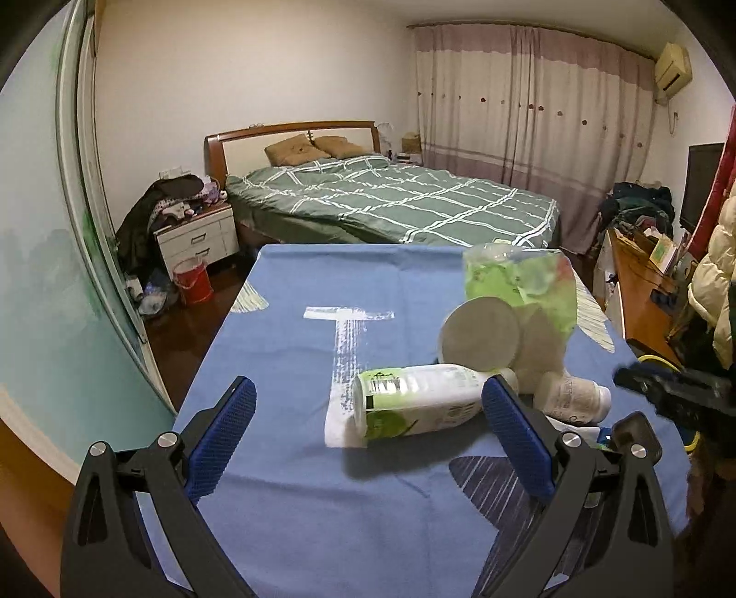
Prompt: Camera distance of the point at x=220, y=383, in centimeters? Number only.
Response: 27.8

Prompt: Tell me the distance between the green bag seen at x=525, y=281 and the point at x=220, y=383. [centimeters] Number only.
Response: 33.3

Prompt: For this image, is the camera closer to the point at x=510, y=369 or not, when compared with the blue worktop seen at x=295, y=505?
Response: No

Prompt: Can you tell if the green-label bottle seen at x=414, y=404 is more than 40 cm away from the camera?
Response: No

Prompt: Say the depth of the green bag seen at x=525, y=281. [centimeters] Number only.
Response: 23.4

